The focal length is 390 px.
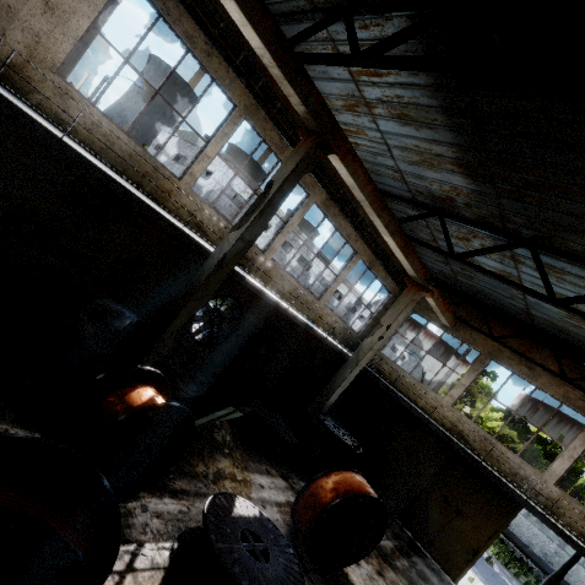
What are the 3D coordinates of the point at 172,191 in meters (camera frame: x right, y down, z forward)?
(-3.41, -2.83, 10.84)

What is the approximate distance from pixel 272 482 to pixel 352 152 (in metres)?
9.14

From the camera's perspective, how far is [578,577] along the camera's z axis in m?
29.4

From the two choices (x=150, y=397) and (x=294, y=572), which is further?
(x=294, y=572)

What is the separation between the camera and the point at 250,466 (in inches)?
427

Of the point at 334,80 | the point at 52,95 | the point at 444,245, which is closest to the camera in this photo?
the point at 52,95

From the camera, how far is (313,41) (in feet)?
31.5

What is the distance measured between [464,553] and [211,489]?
11.5 metres

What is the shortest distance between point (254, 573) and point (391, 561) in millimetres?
8496

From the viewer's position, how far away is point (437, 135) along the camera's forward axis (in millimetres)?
9778

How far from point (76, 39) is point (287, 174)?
5.31 m

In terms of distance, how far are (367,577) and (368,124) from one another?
12.1 meters

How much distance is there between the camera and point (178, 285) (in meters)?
12.3

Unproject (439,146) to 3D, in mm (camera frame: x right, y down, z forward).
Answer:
(3597, -3613, 10113)

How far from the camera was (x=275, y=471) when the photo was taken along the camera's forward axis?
38.5 ft

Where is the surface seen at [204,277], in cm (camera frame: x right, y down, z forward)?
(-213, -35, 920)

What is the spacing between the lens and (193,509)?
742 cm

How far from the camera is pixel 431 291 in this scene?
1485 centimetres

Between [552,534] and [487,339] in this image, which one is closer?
[487,339]

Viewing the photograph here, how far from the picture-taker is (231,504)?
22.3ft

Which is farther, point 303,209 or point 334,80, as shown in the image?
point 303,209

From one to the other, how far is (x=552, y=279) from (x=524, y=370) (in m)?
5.40

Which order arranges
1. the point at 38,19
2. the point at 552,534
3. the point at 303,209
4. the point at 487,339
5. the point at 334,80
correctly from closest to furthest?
the point at 38,19, the point at 334,80, the point at 303,209, the point at 487,339, the point at 552,534
